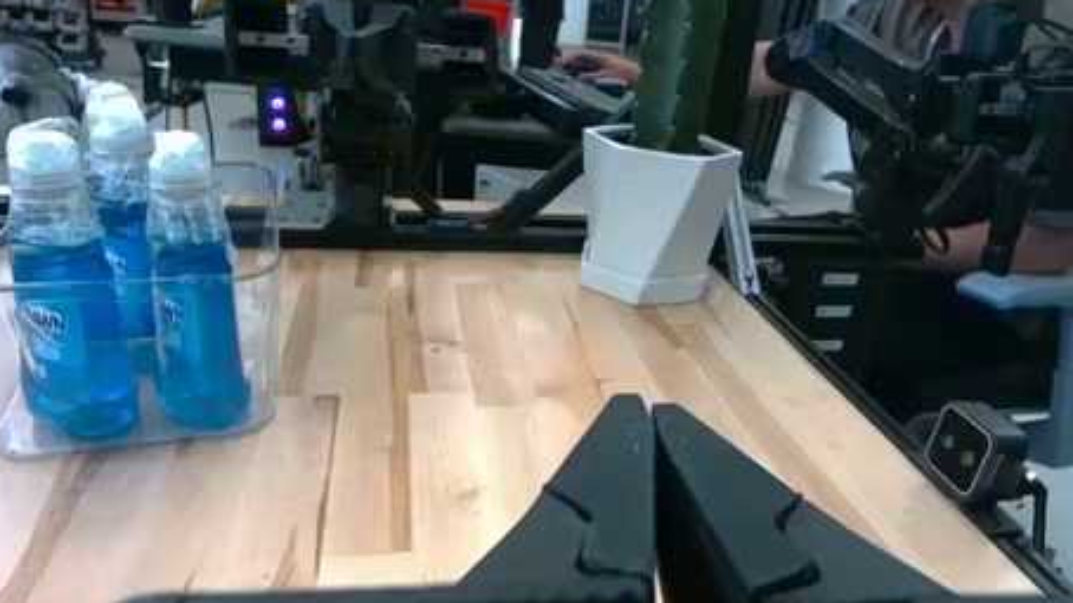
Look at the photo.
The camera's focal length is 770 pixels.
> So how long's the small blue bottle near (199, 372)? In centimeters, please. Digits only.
16.3
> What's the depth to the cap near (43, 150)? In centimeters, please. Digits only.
37.2
